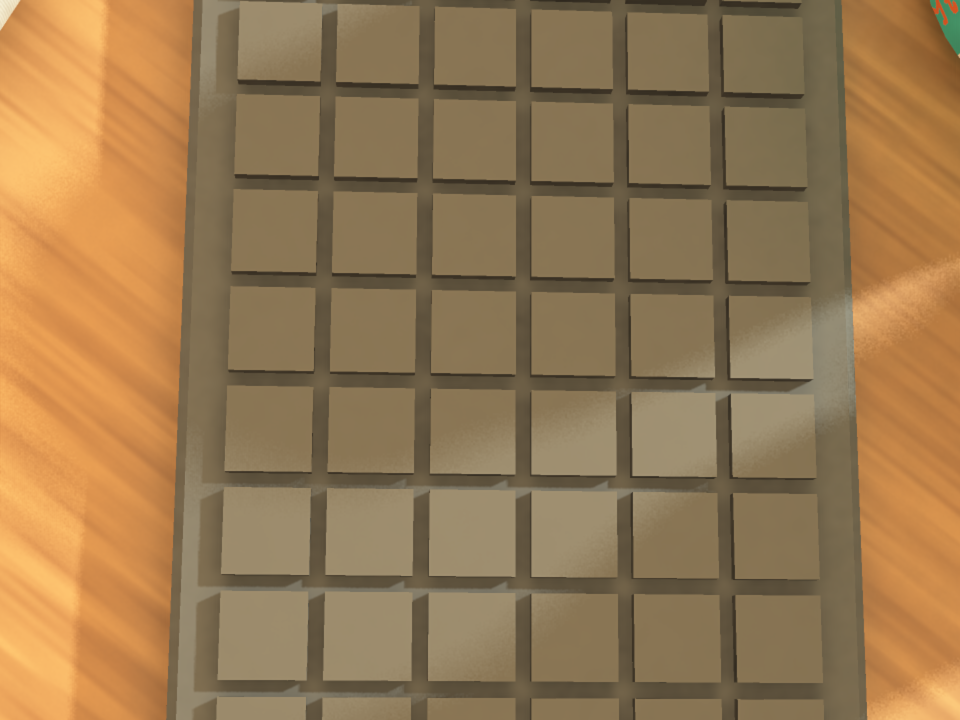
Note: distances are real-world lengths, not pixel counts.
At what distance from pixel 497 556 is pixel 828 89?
11.4 centimetres

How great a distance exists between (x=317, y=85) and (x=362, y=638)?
107mm

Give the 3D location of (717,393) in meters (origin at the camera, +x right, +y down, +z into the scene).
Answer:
(0.045, 0.006, 0.330)

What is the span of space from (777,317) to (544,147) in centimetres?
5.6

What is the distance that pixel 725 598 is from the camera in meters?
0.323

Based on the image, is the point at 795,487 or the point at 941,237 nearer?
the point at 795,487

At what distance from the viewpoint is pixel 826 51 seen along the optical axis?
344 millimetres

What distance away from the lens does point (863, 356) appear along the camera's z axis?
347 millimetres

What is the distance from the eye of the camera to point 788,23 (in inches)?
13.45

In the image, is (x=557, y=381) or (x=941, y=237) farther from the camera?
(x=941, y=237)

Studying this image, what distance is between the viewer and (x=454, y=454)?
1.055 feet

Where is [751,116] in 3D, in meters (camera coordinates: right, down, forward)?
(0.053, -0.048, 0.337)

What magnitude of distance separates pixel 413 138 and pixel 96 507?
3.70 inches

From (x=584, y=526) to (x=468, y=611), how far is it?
0.088 feet

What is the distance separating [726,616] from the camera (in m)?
0.322

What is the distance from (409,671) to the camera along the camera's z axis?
314 millimetres

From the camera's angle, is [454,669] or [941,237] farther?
[941,237]

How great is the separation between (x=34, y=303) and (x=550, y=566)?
114 millimetres

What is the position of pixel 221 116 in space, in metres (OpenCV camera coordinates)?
(-0.050, -0.047, 0.334)

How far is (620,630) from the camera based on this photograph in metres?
0.320

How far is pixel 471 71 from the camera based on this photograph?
336mm
